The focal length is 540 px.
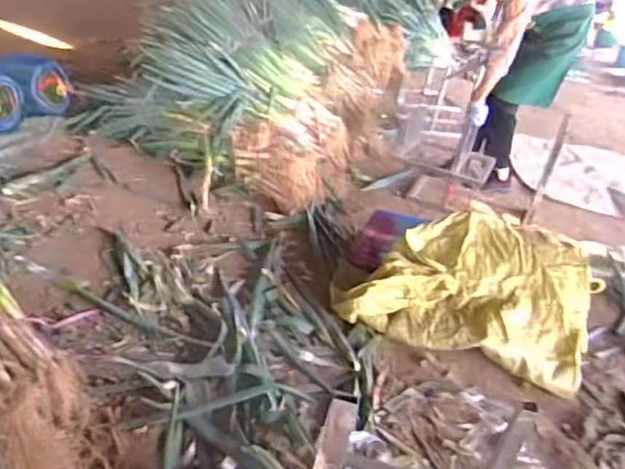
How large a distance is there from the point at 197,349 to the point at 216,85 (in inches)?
56.37

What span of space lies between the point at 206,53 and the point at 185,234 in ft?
3.021

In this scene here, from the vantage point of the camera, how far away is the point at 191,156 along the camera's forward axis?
8.580ft

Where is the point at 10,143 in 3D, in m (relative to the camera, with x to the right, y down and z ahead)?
(-1.387, -0.416, 2.394)

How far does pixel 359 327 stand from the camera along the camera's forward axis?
5.496 feet

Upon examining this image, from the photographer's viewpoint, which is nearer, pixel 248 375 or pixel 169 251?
pixel 248 375

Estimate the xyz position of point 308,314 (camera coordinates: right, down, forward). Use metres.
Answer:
(-0.013, 0.252, 1.704)

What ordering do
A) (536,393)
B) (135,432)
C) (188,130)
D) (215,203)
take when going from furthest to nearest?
(188,130) → (215,203) → (536,393) → (135,432)

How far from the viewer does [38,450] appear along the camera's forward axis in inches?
38.80

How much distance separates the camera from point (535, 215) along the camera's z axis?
2.534 meters

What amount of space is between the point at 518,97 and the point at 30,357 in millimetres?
2334

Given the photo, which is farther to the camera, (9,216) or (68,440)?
(9,216)

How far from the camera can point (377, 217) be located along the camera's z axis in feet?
6.525

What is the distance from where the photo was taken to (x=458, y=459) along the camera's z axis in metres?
1.289

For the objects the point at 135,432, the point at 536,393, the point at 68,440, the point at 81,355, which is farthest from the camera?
the point at 536,393

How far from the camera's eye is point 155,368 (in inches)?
53.44

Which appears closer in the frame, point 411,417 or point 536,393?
point 411,417

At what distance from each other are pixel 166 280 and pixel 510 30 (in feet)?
6.004

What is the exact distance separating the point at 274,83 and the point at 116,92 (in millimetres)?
792

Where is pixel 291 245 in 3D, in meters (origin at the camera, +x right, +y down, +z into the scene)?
(-0.082, 0.043, 2.055)

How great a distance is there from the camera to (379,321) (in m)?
1.654

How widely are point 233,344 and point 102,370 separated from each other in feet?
1.152

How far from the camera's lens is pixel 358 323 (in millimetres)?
1680
